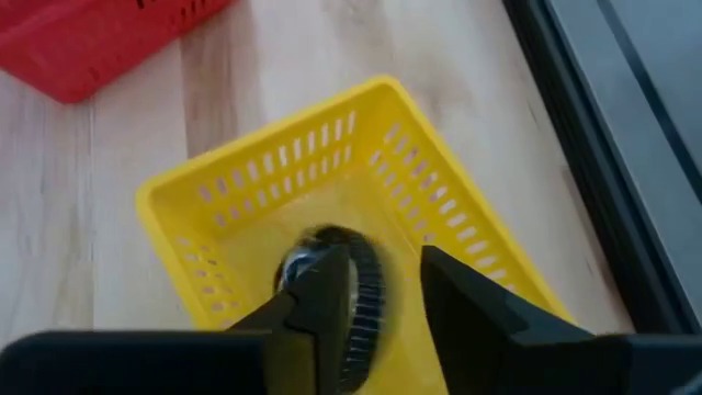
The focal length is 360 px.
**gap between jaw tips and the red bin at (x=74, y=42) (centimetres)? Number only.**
17

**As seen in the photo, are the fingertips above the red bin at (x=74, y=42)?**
no

